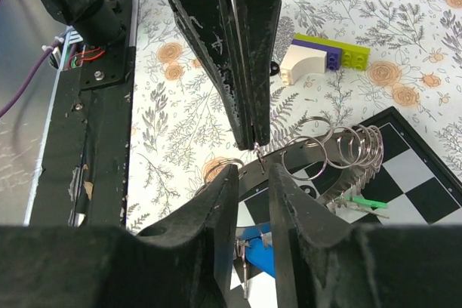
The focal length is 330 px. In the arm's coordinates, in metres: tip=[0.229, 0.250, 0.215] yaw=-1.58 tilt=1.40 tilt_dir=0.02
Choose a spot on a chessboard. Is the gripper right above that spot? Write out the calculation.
Chessboard: at (414, 183)
Where the gripper would land: (289, 251)
Gap right in the image ~ 0.127 m
Gap up in the image ~ 0.055 m
Image right, in the arm's axes = (cos(yaw), sin(yaw)) = (cos(-1.58), sin(-1.58)) = (-0.009, -1.000)
Image up, in the arm's axes = (-sin(yaw), cos(yaw)) = (1.000, -0.009)
Move = gap right * image right + gap up * image up = 0.127 * (-0.009, -1.000) + 0.055 * (1.000, -0.009) = (0.054, -0.127) m
Goal = tip + move = (0.229, 0.250) + (0.054, -0.127) = (0.283, 0.123) m
Length of the move = sqrt(0.054**2 + (-0.127)**2) = 0.138 m
Lined up (within 0.02 m)? 0.138 >= 0.02, so no
